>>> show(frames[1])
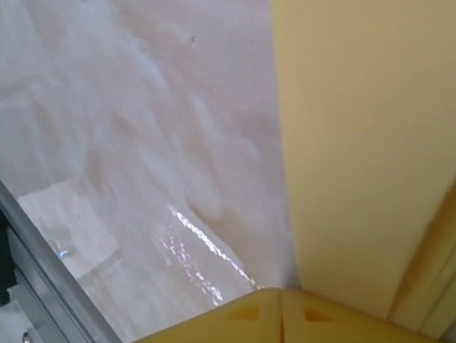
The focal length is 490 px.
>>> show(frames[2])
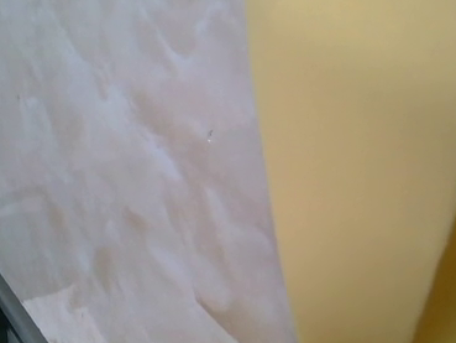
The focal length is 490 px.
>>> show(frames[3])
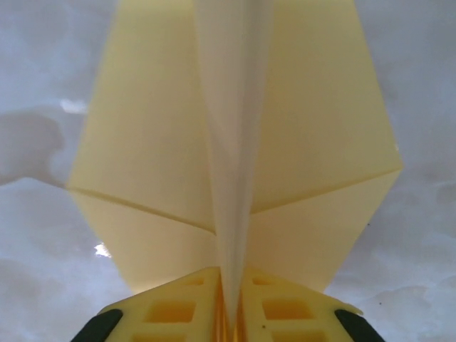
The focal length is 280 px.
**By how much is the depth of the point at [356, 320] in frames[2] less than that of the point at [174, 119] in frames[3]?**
2.3 centimeters.

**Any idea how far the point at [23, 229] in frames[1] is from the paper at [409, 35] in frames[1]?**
21.5 centimeters.

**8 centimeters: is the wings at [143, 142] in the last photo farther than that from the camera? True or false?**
True.

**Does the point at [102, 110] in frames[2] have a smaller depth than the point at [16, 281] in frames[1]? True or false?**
True.

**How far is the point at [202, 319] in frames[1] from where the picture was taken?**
8.0 centimeters.

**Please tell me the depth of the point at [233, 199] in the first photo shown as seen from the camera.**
9.7 centimeters.

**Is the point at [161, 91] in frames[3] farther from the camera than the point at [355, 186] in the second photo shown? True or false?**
True.

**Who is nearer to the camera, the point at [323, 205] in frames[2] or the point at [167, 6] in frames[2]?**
The point at [323, 205] in frames[2].

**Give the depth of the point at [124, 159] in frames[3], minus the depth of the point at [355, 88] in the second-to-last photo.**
3.1 centimeters.

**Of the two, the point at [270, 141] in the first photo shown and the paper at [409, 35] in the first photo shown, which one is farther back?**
The point at [270, 141] in the first photo shown.

